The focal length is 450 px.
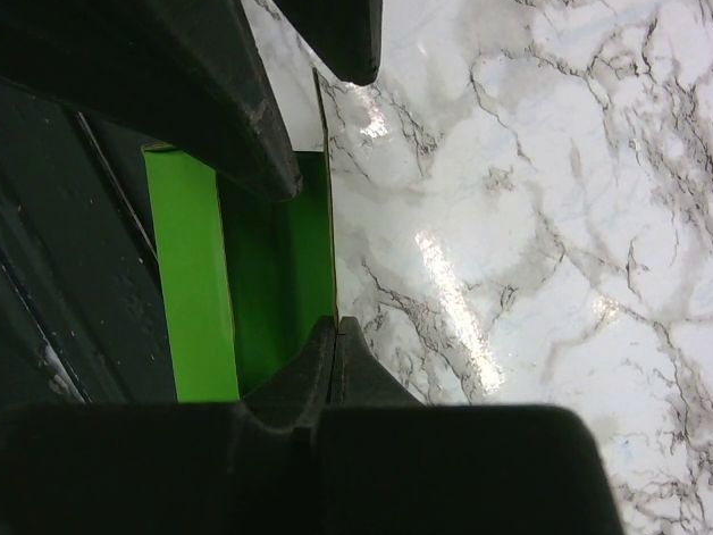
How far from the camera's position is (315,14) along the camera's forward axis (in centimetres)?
10.7

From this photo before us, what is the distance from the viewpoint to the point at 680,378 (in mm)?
251

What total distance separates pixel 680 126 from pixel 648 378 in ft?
0.454

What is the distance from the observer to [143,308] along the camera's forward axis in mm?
226

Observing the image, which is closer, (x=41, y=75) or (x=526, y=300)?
(x=41, y=75)

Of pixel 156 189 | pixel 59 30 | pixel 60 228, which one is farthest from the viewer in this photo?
pixel 60 228

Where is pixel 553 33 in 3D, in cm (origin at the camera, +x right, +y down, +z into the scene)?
(9.8, -11.7, 22.0)

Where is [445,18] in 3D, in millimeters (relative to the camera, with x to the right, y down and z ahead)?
(43, -121, 216)

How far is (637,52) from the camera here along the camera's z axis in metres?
0.224

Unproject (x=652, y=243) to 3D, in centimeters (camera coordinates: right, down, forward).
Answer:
(16.0, -1.3, 23.9)

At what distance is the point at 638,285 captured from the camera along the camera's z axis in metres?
0.242

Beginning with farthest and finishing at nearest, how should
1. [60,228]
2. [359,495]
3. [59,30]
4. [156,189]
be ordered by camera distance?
[60,228] > [156,189] > [59,30] > [359,495]

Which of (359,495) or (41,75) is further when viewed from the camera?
(41,75)

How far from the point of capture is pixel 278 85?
0.215 m

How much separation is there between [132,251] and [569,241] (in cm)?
22.6

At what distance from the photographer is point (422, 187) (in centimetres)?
22.6

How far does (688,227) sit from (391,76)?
0.180m

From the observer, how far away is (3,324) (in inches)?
8.61

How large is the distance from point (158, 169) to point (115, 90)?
56 millimetres

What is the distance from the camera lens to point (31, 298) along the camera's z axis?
219mm

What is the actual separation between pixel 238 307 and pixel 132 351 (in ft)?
0.365

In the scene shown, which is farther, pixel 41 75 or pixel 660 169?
pixel 660 169
